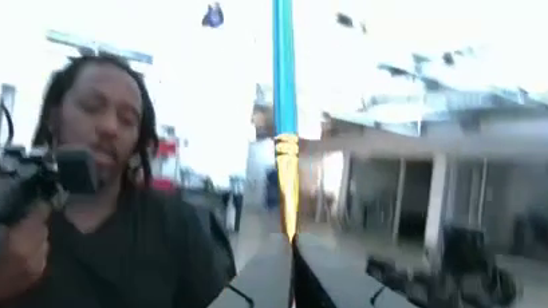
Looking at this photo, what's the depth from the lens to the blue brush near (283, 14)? 0.13 meters
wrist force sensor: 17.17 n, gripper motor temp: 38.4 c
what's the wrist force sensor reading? 17.17 n
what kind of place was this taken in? a large, bright indoor workspace
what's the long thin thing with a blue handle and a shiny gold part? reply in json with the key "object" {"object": "paintbrush"}
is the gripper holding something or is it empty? it's holding something between its fingers.
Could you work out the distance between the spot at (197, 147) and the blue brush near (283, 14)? 3.87 meters
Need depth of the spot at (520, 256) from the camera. 4.69 meters
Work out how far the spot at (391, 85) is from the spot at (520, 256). 2.30 meters
